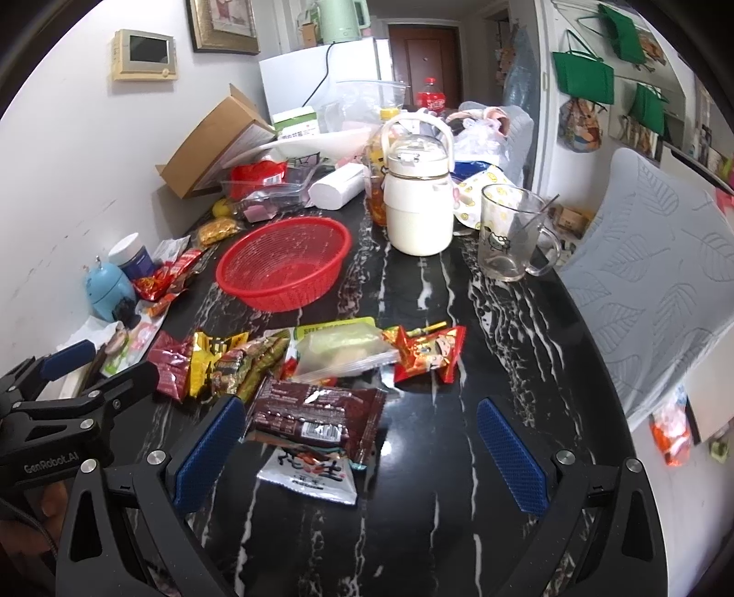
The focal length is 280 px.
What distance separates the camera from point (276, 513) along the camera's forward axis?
18.1cm

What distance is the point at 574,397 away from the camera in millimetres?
214

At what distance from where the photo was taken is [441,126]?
0.27m

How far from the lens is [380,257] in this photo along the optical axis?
0.41 metres

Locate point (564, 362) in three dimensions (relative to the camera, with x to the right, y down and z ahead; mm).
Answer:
(217, 52, 243)

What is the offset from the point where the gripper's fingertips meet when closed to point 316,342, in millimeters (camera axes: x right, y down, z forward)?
(-40, -11, 115)

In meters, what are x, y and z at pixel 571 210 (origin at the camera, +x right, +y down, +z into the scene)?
(1.427, -0.704, 1.432)

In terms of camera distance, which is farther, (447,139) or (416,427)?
(447,139)

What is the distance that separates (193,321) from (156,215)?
37.6cm

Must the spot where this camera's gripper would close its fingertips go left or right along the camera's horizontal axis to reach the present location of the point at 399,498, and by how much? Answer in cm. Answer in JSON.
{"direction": "right", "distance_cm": 2.8}

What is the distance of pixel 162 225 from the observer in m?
0.53

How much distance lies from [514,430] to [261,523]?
0.688 ft

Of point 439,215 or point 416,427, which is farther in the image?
point 439,215

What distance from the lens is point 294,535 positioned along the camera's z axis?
0.547 ft

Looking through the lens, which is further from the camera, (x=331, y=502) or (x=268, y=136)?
(x=268, y=136)

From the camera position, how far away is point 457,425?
22.1 centimetres

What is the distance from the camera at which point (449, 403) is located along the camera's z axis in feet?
0.78

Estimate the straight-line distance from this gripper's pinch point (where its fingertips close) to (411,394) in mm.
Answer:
133

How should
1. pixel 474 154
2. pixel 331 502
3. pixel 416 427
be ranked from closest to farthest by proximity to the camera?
pixel 331 502
pixel 416 427
pixel 474 154

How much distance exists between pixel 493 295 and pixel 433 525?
0.27 metres

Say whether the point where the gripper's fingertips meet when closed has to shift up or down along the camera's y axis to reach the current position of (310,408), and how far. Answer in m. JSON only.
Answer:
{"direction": "down", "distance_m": 0.030}

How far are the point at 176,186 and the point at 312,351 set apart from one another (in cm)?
51.7

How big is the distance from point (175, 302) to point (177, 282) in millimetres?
35

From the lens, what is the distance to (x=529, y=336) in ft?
0.90

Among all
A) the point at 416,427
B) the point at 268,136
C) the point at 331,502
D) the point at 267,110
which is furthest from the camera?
the point at 267,110

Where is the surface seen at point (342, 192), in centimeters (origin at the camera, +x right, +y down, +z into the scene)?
(-3.6, -23.4, 51.0)

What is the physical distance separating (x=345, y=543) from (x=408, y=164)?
1.245 ft
